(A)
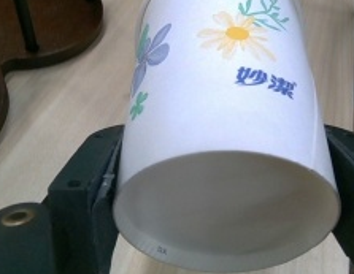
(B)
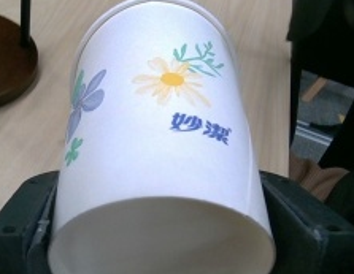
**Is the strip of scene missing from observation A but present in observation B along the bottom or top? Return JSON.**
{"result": "top"}

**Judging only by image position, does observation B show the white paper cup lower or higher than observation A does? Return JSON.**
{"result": "lower"}

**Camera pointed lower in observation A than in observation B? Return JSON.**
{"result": "yes"}

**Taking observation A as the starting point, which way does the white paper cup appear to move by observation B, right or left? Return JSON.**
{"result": "left"}

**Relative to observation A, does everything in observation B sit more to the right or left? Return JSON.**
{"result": "left"}

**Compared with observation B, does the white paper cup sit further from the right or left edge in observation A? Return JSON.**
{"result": "left"}

